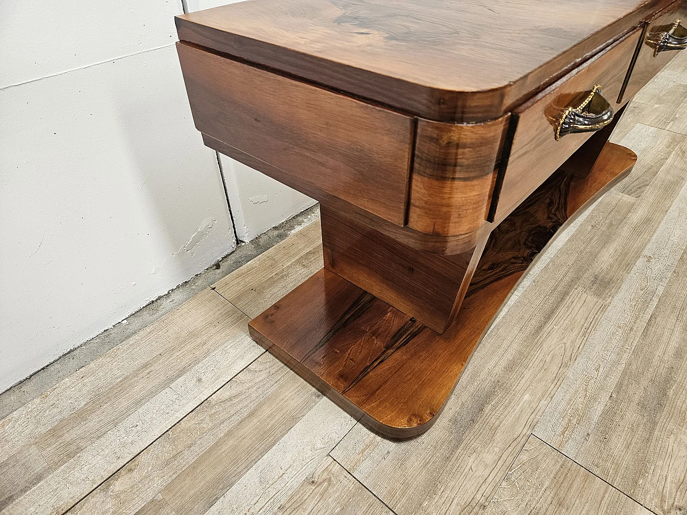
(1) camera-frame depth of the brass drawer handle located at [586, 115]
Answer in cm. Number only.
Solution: 88.5
